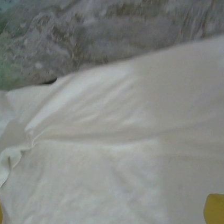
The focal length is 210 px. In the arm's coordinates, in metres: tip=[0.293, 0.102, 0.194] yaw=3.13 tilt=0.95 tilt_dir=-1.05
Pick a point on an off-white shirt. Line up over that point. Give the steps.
Off-white shirt: at (142, 159)
Spot straight below the gripper: (195, 199)
Gap right in the picture ≈ -0.058 m
Gap up in the picture ≈ 0.052 m
Picture right, in the arm's axes = (cos(yaw), sin(yaw)) = (cos(3.13), sin(3.13)) = (-1.000, 0.012)
Picture up, in the arm's axes = (-sin(yaw), cos(yaw)) = (-0.012, -1.000)
Move = gap right * picture right + gap up * picture up = -0.058 * (-1.000, 0.012) + 0.052 * (-0.012, -1.000) = (0.057, -0.053) m
Target = tip + move = (0.293, 0.102) + (0.057, -0.053) = (0.350, 0.049) m
Length of the move = sqrt(0.057^2 + (-0.053)^2) = 0.078 m
Lined up before the move (within 0.02 m)? 0.078 >= 0.02, so no
